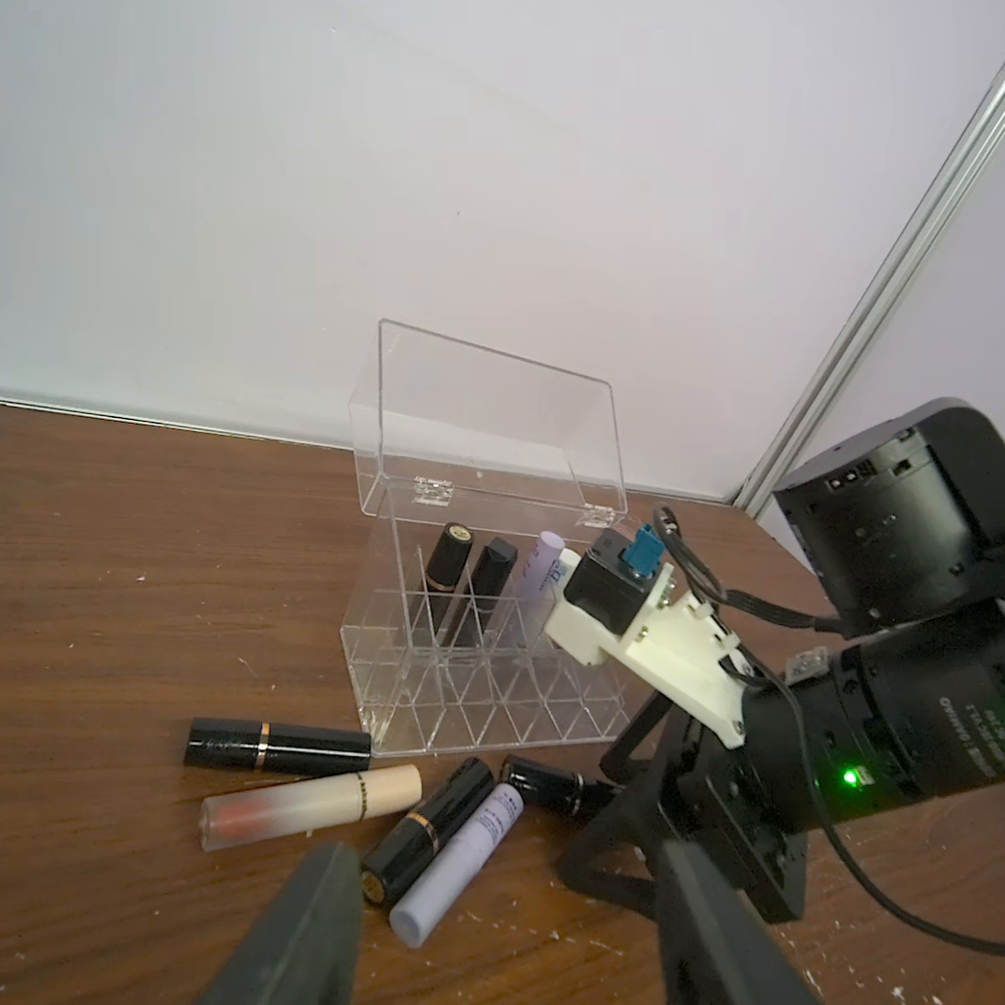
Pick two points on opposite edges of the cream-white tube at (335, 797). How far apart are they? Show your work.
Physical size ≈ 9.3 cm
Opposite edges: (199, 825), (420, 781)
Apparent size = √((420 - 199)² + (825 - 781)²) = 225 px
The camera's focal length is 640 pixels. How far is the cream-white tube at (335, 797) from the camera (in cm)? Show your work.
Depth = focal length · physical size / apparent size = 640 · 9.3 / 225 = 26.5 cm
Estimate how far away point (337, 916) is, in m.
0.080
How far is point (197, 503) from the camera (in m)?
0.433
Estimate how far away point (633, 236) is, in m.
0.611
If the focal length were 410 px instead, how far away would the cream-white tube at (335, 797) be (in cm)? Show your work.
Depth = focal length · physical size / apparent size = 410 · 9.3 / 225 = 16.9 cm
